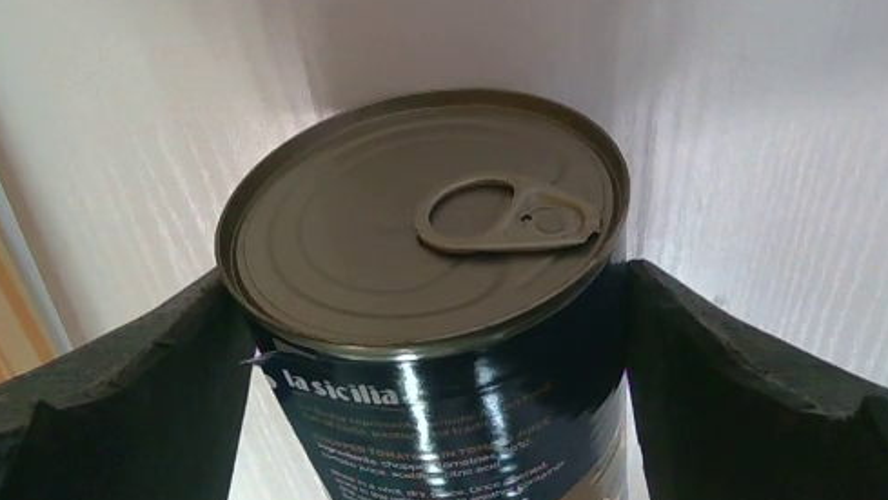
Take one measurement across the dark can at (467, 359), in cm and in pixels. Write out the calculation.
Real size ~ 6.6 cm
Edges: (258, 359), (621, 359)
Apparent size = 621 - 258 = 363 px
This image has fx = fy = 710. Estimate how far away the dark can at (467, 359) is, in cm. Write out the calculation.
Depth = focal length * real size / apparent size = 710 * 6.6 / 363 = 12.9 cm
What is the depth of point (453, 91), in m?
0.158
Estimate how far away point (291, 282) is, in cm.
11.9
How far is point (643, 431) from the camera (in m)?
0.130
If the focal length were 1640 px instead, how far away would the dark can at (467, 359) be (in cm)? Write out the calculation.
Depth = focal length * real size / apparent size = 1640 * 6.6 / 363 = 29.8 cm
